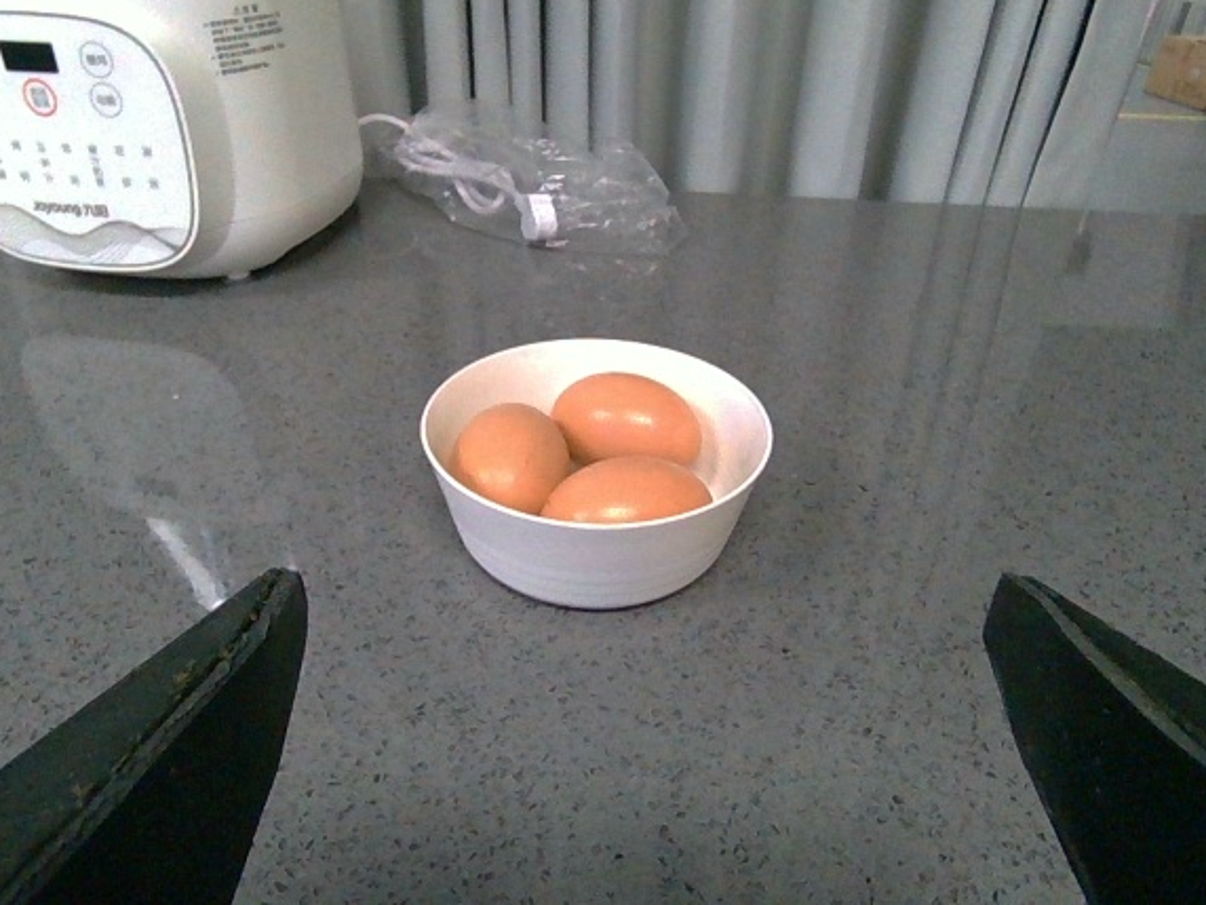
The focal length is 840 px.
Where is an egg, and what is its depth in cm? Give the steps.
Pixel: (631, 488)
Edges: (557, 489), (707, 489)
Size in the image = 707 − 557 = 150 px
Actual size ≈ 4.8 cm
Depth = focal length × actual size ÷ size in the image = 840 × 4.8 ÷ 150 = 26.9 cm
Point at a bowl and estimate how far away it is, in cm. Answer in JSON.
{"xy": [578, 566], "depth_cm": 25.1}
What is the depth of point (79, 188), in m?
0.443
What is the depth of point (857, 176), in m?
0.680
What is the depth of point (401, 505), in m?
0.320
